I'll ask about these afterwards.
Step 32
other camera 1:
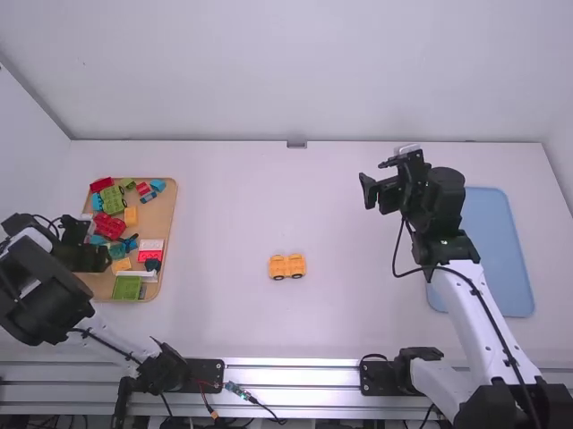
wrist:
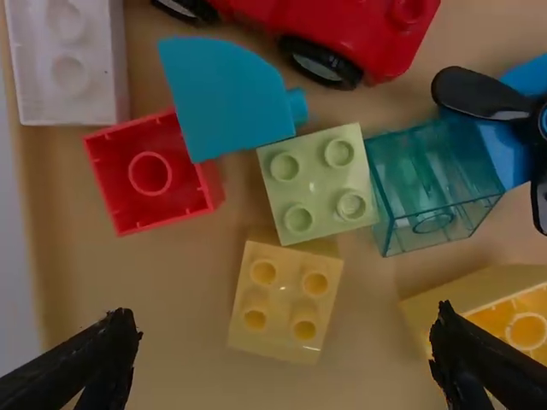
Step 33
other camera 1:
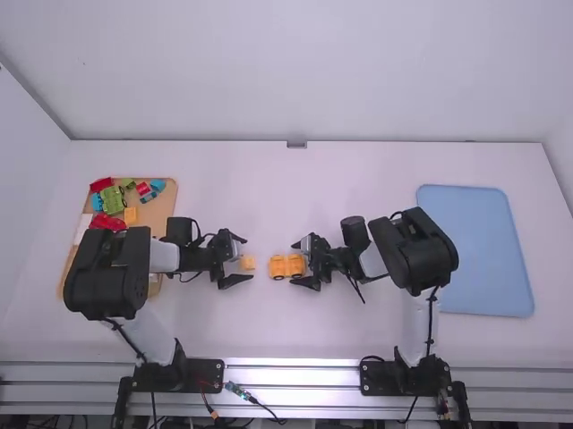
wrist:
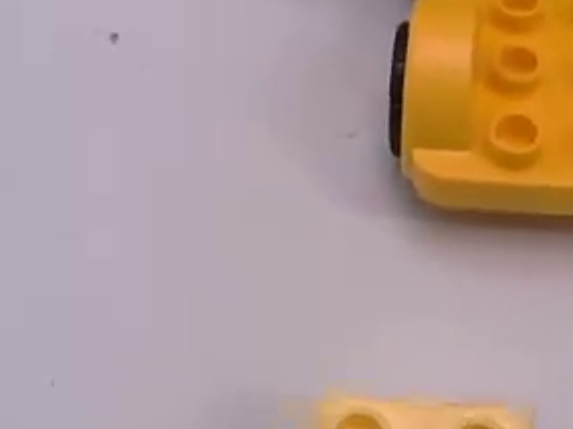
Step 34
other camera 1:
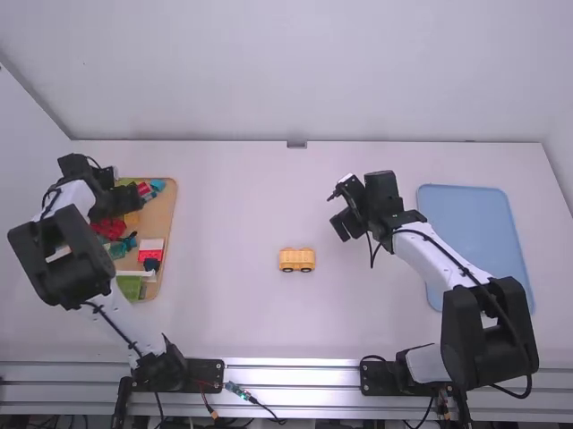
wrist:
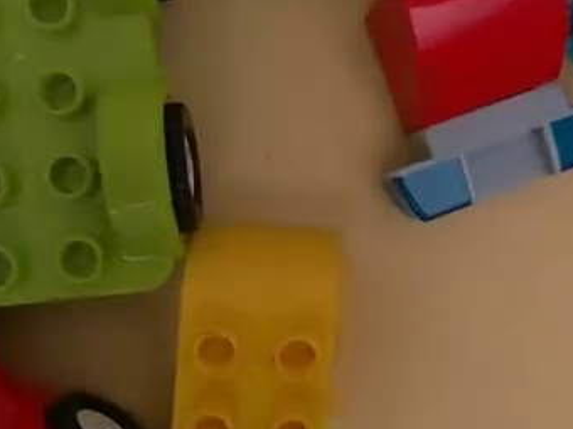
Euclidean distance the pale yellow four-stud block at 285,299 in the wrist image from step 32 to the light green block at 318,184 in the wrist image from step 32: 0.039 metres
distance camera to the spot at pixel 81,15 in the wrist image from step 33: 0.195 metres
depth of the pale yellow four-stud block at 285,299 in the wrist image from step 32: 0.110 metres
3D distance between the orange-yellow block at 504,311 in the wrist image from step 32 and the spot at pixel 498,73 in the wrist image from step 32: 0.079 metres
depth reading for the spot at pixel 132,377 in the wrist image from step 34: 0.154 metres
